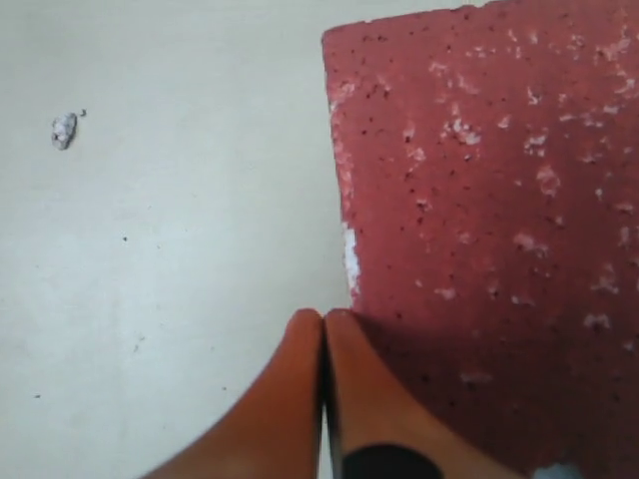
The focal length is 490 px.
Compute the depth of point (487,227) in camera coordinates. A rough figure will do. 114 millimetres.
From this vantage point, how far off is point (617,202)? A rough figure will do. 111 millimetres.
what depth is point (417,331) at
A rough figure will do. 112 millimetres.
